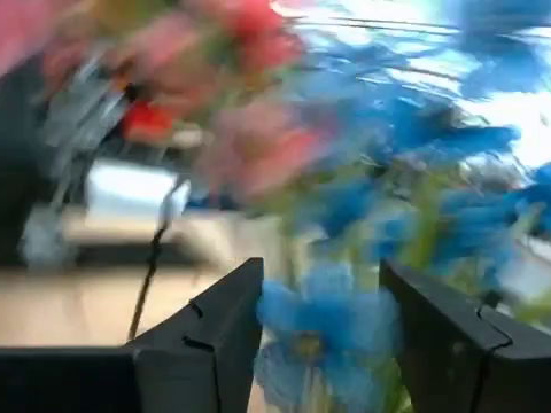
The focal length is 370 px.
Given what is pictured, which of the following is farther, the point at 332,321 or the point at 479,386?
the point at 332,321

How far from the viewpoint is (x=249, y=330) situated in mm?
82

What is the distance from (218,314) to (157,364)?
0.030 meters

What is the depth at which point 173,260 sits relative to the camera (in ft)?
1.840

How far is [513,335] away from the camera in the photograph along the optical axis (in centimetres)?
6.0

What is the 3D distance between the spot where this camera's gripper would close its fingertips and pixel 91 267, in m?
0.443

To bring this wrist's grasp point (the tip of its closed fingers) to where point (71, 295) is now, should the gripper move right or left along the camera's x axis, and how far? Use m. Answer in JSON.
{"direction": "left", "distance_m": 0.237}

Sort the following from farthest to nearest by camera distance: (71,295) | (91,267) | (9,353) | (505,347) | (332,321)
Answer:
(91,267) > (71,295) > (332,321) > (505,347) > (9,353)

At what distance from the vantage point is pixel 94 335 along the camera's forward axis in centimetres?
36.6

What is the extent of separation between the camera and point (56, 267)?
0.446 m

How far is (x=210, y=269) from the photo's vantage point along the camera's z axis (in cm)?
57.8

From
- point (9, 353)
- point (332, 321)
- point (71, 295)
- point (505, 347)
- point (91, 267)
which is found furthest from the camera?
point (91, 267)

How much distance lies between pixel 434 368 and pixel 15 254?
0.486m

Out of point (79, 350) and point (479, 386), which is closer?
point (79, 350)

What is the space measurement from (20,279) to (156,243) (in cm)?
19.6

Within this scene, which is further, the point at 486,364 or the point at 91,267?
the point at 91,267

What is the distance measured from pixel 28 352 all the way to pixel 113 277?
18.74 inches

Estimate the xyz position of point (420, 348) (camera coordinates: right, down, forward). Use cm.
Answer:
(3.1, 3.1, 7.9)

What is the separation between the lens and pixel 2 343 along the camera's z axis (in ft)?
1.054

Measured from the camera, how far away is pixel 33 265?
0.435 metres

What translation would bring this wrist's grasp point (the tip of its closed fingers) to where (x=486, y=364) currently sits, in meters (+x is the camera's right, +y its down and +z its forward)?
(0.020, 0.006, -0.052)

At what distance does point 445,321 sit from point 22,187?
46.8 centimetres

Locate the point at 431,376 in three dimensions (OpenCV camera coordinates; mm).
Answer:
(32, 35, 75)

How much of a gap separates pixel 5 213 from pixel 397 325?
46.3cm

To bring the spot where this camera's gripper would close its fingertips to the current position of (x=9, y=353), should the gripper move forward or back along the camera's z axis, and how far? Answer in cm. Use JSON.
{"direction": "back", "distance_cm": 7.3}

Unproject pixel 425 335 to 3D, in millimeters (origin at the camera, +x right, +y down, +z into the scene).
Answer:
(31, 27, 76)

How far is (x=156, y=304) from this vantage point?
44.8 cm
